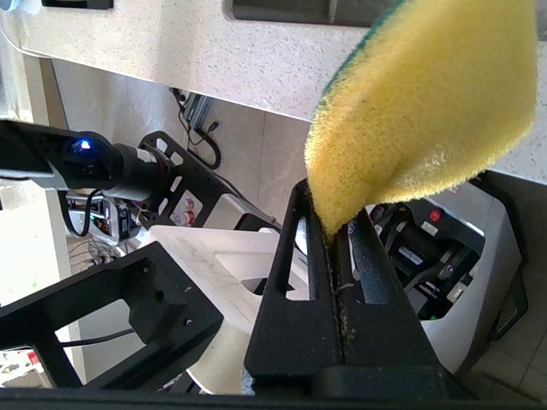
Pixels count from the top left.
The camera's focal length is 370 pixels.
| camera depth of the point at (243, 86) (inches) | 18.4 |
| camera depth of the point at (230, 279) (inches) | 12.3 |
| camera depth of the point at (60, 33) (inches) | 30.9 |
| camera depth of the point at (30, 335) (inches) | 9.7 |
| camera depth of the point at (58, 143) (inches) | 19.3 |
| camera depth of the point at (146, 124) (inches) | 87.1 |
